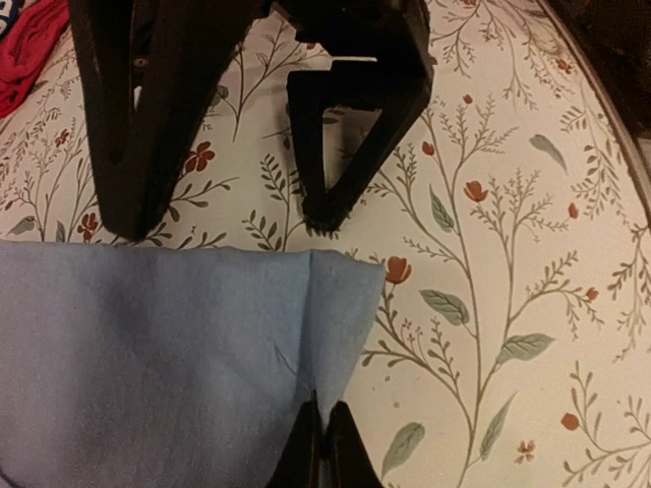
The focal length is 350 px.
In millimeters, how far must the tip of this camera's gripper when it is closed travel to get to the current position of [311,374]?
34

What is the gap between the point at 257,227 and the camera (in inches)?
6.12

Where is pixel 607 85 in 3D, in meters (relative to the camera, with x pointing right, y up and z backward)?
(0.209, 0.113, -0.177)

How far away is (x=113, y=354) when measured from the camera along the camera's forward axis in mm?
136

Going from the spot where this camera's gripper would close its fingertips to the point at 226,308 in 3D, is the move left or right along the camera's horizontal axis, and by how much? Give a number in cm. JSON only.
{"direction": "left", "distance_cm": 4.1}

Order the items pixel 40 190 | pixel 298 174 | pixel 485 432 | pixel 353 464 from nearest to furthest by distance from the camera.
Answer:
pixel 353 464
pixel 485 432
pixel 298 174
pixel 40 190

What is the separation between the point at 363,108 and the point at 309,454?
132 millimetres

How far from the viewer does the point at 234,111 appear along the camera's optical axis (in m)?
0.183

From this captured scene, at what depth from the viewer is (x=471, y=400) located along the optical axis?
122 mm

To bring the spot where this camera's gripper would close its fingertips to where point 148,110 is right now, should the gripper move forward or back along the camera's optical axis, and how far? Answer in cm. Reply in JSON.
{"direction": "back", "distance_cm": 4.5}

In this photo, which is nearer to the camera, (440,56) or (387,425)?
(387,425)

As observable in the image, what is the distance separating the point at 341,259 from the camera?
14.6 cm

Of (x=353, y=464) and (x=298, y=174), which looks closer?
(x=353, y=464)

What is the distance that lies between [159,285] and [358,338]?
0.093 meters

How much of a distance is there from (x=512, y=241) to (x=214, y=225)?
0.139m

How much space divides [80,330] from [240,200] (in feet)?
0.348

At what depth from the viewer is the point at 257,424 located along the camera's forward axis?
123mm

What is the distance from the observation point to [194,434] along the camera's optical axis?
12.2 cm

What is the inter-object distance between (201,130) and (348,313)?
12.7 centimetres

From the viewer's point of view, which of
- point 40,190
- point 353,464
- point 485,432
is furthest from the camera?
point 40,190

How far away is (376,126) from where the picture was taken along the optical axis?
0.452 ft

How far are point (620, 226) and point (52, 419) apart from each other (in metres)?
0.319

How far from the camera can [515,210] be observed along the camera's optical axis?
0.489ft

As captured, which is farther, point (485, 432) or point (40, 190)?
point (40, 190)

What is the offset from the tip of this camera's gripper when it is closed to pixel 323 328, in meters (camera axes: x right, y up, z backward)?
(0.000, 0.016, -0.041)

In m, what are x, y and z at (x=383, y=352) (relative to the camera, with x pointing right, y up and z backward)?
(0.024, -0.045, -0.132)

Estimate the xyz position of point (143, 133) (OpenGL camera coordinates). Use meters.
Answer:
(-0.029, 0.017, -0.050)
